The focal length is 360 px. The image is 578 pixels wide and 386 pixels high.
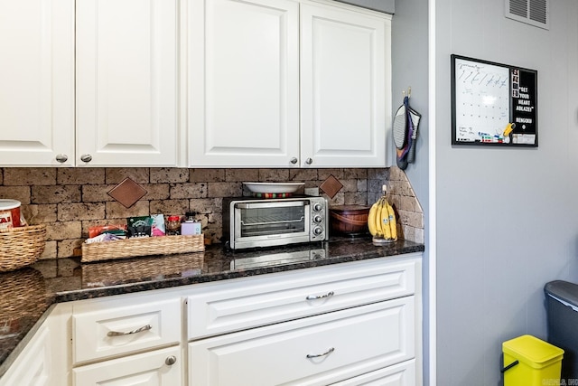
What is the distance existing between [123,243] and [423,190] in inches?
57.2

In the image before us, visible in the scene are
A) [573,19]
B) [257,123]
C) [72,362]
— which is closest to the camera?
[72,362]

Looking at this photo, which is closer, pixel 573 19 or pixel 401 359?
pixel 401 359

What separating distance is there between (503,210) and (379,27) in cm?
123

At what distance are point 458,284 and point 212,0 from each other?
1.84m

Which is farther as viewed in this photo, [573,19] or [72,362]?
[573,19]

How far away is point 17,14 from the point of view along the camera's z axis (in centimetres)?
132

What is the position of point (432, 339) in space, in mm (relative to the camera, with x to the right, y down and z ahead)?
(727, 743, 1826)

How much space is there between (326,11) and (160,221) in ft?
4.47

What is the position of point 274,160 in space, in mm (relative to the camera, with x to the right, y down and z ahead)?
(-74, -161, 1782)

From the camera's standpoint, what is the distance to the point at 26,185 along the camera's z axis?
1597 mm

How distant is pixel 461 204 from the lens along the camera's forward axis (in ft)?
6.11

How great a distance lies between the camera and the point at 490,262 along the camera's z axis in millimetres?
1966

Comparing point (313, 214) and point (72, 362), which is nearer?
point (72, 362)

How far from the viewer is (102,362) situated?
4.06 feet

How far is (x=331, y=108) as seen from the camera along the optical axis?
1907 millimetres

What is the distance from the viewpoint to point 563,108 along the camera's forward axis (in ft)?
7.16

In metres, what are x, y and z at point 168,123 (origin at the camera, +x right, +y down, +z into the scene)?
(-0.52, -0.30, 1.56)

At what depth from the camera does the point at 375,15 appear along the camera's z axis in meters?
2.00

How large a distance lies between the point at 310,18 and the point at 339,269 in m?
1.26

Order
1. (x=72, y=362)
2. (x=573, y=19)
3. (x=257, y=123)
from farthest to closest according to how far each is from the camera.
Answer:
(x=573, y=19), (x=257, y=123), (x=72, y=362)

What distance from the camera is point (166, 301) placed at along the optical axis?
1.32 metres

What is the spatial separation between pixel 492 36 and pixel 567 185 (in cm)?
106
